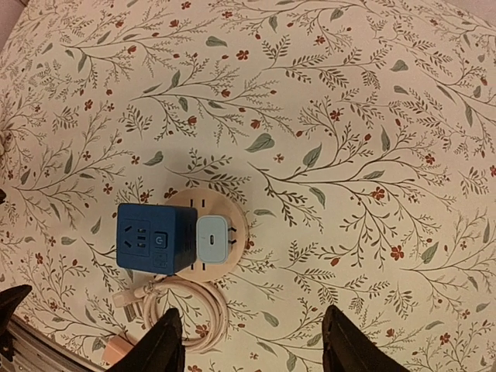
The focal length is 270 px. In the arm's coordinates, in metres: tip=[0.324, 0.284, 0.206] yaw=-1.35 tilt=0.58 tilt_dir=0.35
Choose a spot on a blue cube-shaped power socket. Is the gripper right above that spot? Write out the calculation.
Blue cube-shaped power socket: pixel (156, 234)
Where the gripper would land: (265, 256)
Offset right in the image ≈ -0.087 m
Offset up in the image ≈ 0.029 m
Image right, in the arm's axes = (cos(yaw), sin(yaw)) = (cos(-1.35), sin(-1.35)) = (0.219, -0.976)
Image up, in the arm's axes = (-sin(yaw), cos(yaw)) = (0.976, 0.219)
Move = offset right × image right + offset up × image up = -0.087 × (0.219, -0.976) + 0.029 × (0.976, 0.219) = (0.009, 0.091) m
Target = tip + move = (0.324, 0.284) + (0.009, 0.091) = (0.333, 0.375) m
Length of the move = √(0.009² + 0.091²) = 0.091 m
Lined up (within 0.02 m)? 0.091 ≥ 0.02, so no
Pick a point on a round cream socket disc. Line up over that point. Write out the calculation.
Round cream socket disc: pixel (209, 201)
Where the gripper would land: (265, 256)
Offset right in the image ≈ -0.055 m
Offset up in the image ≈ 0.061 m
Image right, in the arm's axes = (cos(yaw), sin(yaw)) = (cos(-1.35), sin(-1.35)) = (0.219, -0.976)
Image up, in the arm's axes = (-sin(yaw), cos(yaw)) = (0.976, 0.219)
Move = offset right × image right + offset up × image up = -0.055 × (0.219, -0.976) + 0.061 × (0.976, 0.219) = (0.047, 0.067) m
Target = tip + move = (0.324, 0.284) + (0.047, 0.067) = (0.371, 0.351) m
Length of the move = √(0.047² + 0.067²) = 0.082 m
Lined up before moving (within 0.02 m)? 0.082 ≥ 0.02, so no
